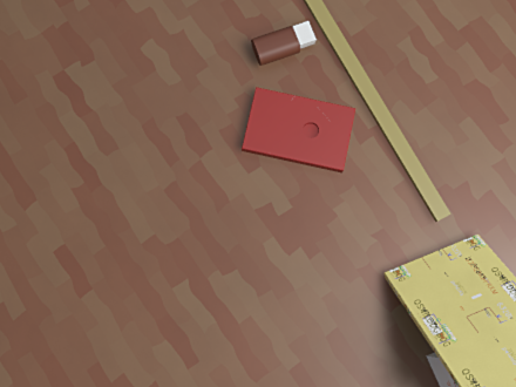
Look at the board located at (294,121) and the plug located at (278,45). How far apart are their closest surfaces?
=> Roughly 0.8 in.
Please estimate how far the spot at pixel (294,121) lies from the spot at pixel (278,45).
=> Roughly 2.5 in.
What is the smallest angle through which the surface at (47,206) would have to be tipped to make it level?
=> Roughly 0°.
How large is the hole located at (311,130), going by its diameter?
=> Roughly 0.5 in.
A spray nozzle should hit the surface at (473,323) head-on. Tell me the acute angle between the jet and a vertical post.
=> Roughly 37°.
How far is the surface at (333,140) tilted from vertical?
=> Roughly 90°.
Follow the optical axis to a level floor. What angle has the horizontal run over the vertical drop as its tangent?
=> Roughly 11°.
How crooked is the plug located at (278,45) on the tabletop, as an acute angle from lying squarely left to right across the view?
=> Roughly 20°.
